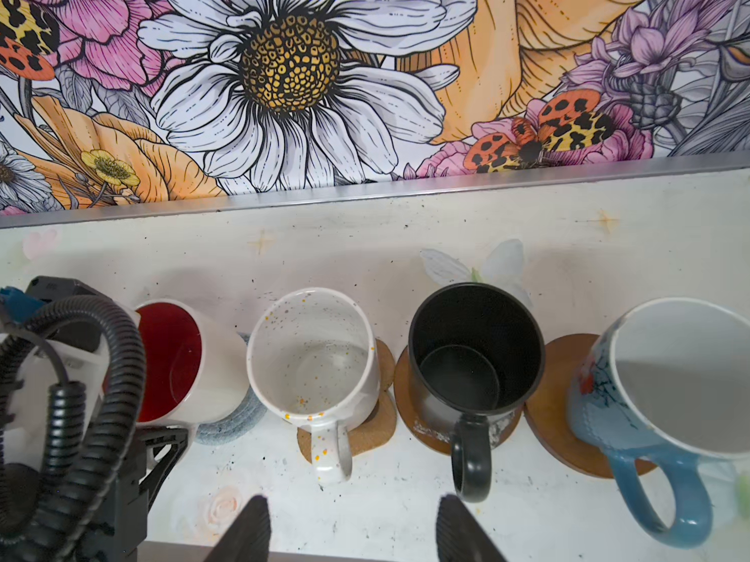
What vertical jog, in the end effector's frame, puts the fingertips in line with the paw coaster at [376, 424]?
Down by 12.4 cm.
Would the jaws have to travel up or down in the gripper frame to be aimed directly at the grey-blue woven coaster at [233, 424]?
Down.
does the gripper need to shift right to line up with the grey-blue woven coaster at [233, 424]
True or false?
False.
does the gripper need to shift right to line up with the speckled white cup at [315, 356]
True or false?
False.
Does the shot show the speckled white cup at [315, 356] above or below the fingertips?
Above.
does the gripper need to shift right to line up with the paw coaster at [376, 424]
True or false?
True.
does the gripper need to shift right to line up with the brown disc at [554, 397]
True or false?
True.
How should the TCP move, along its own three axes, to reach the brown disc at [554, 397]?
Right by 16.9 cm, down by 9.2 cm and forward by 16.0 cm.
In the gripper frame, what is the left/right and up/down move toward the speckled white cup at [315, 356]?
Left by 3.2 cm and down by 8.6 cm.
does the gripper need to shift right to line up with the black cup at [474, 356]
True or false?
True.
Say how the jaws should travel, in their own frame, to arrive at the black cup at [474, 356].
Right by 10.9 cm, down by 7.2 cm and forward by 18.7 cm.
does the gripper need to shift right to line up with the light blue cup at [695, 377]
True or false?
True.
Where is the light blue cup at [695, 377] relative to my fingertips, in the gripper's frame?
Right by 21.6 cm, down by 3.7 cm and forward by 10.9 cm.
